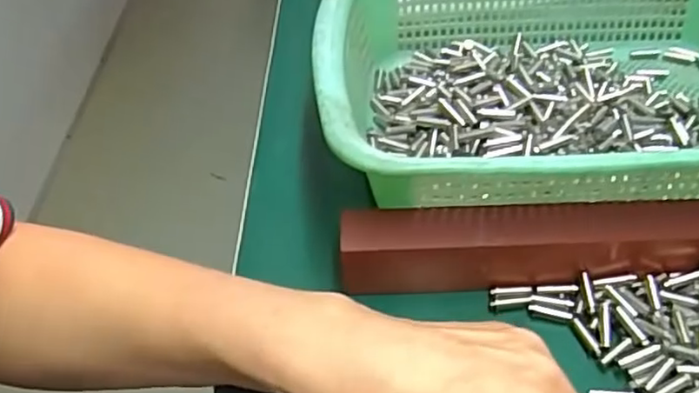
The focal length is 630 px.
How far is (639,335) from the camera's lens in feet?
0.95

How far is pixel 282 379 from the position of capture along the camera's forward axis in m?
0.24

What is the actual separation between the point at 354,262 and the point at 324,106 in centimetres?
7.7

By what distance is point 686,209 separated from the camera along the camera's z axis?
307mm

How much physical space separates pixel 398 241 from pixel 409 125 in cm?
10.3

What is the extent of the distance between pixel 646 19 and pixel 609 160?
230mm

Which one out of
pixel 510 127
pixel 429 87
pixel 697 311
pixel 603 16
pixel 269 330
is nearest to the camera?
pixel 269 330

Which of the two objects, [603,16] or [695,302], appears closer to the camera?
[695,302]

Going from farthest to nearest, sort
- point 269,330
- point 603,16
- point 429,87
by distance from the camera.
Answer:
1. point 603,16
2. point 429,87
3. point 269,330

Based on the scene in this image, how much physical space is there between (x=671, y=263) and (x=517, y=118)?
114 mm

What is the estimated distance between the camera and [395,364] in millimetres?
228

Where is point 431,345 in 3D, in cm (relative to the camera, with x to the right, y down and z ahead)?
(3.1, 5.6, 23.5)

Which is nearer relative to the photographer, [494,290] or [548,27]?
[494,290]

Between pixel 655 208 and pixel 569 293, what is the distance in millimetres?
61

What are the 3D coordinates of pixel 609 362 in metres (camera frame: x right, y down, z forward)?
(0.122, 0.078, 0.287)

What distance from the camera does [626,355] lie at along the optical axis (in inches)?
11.23

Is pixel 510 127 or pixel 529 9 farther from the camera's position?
pixel 529 9

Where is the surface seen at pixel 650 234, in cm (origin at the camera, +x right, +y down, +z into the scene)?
(14.6, 1.8, 29.6)

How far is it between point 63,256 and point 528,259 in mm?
225

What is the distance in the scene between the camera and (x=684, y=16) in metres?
0.44

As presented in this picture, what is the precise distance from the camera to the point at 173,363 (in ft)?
0.89

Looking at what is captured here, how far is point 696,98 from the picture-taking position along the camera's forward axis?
0.41m

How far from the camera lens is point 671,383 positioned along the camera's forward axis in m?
0.27
